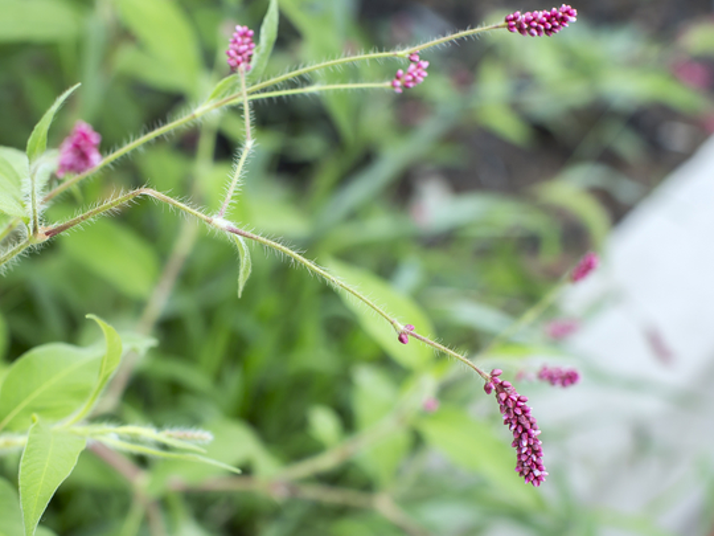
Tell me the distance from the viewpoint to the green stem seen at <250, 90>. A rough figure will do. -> 22 centimetres
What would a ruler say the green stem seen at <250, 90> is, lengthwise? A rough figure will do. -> 11 centimetres
